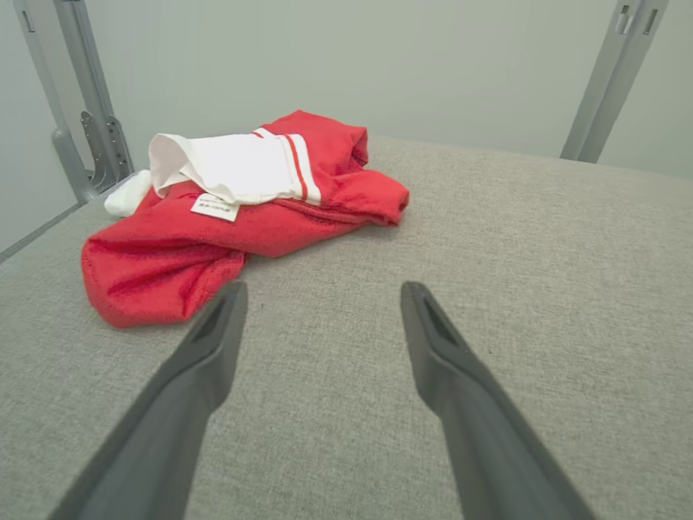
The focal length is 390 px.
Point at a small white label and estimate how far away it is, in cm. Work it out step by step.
Location: (214, 207)
Endpoints: (195, 201), (237, 213)
Apparent size = √((237 - 195)² + (213 - 201)²) = 44 px
Real size ≈ 2.6 cm
Depth = focal length × real size / apparent size = 390 × 2.6 / 44 = 23.0 cm
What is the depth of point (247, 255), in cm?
25.3
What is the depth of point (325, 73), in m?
0.719
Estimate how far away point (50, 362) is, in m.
0.206
